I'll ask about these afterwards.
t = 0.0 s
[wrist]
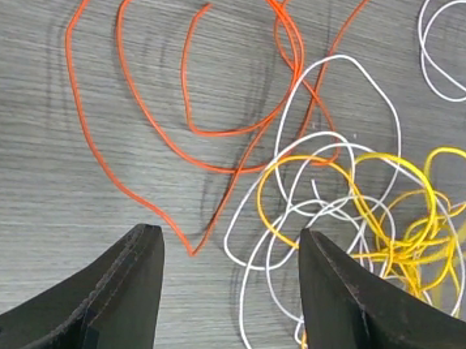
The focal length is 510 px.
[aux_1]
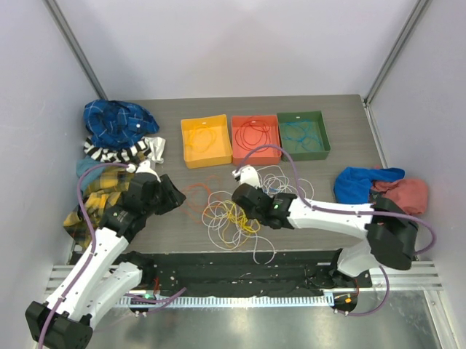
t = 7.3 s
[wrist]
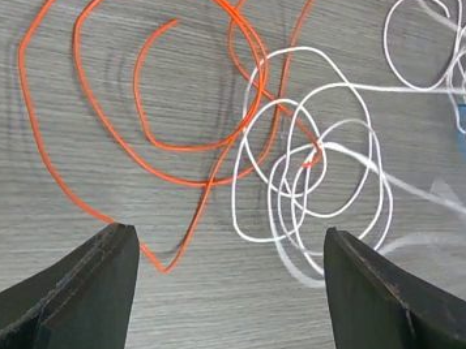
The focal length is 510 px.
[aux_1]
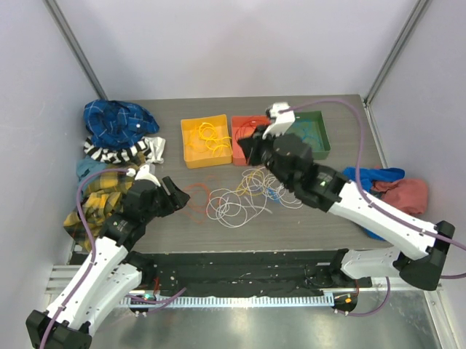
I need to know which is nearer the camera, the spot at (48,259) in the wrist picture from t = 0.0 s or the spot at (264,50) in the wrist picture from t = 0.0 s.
The spot at (48,259) in the wrist picture from t = 0.0 s.

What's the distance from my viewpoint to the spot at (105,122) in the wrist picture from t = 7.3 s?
10.0 inches.

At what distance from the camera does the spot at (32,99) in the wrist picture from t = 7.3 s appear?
9.5 inches.

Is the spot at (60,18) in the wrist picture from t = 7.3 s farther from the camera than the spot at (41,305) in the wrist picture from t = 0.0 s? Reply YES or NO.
YES.

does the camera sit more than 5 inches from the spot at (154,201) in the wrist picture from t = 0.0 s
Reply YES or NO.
YES.

